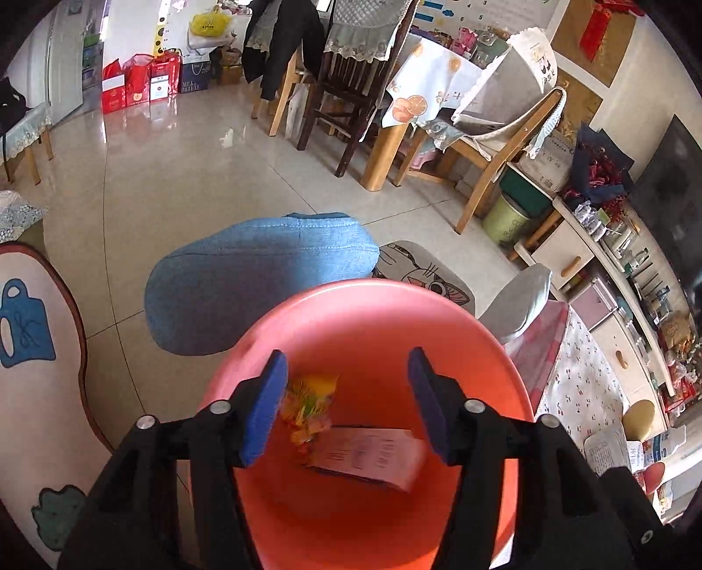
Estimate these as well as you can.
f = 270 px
depth at point (136, 241): 70.5 centimetres
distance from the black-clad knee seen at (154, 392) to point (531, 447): not in frame
pink bucket pixel: (364, 294)
blue denim knee visible: yes
measured distance point (438, 162) to point (546, 278): 152.0 centimetres
